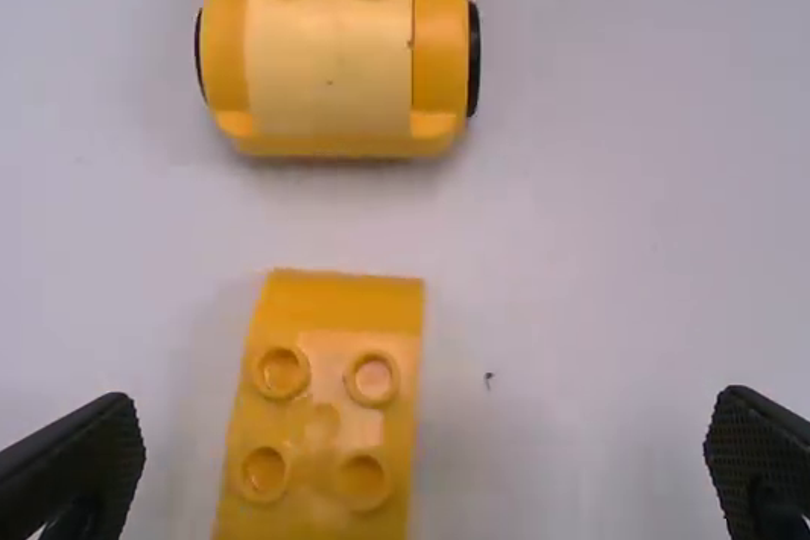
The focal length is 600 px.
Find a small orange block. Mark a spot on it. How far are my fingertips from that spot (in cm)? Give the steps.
Where the fingertips would meet: at (426, 423), depth ≈ 9.5 cm
Small orange block: at (321, 431), depth ≈ 9.8 cm
Forward = object depth - fingertip depth = 9.8 - 9.5 = 0.3 cm
Right of the fingertips ≈ -1.7 cm
Down from the fingertips ≈ 0.2 cm
Total distance = √(forward² + right² + down²) = √(0.3² + (-1.7)² + 0.2²) = 1.7 cm
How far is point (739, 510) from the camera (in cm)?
8.6
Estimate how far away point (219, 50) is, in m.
0.119
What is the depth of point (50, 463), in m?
0.072
